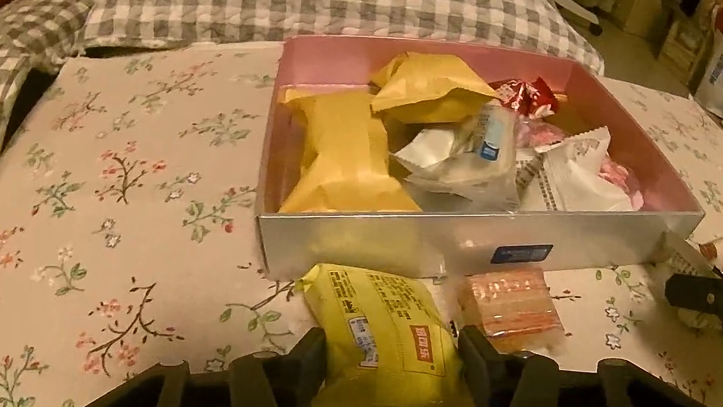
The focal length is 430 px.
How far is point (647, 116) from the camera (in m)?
0.404
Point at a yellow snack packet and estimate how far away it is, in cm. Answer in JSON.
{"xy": [424, 88], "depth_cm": 23.9}
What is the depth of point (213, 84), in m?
0.313
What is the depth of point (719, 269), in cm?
18.8
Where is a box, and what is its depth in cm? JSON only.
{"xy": [415, 245], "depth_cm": 19.5}
